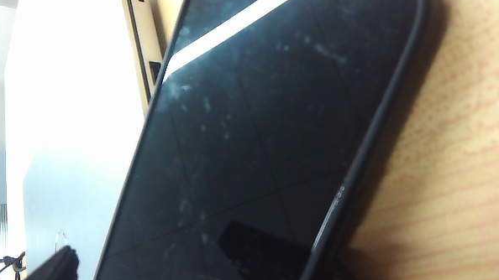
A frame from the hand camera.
1. How should the TCP move vertically in its camera image, up or down, to point straight at the phone at pixel (298, 38)?
Direction: up.
2. Measure the sideways offset of the phone at pixel (298, 38) from the jaws. Answer in m.
0.024 metres to the right to line up with the phone at pixel (298, 38).
3. Measured only along the gripper's pointing direction, how far away from the fingertips is the phone at pixel (298, 38)? Answer in m.
Approx. 0.026 metres.
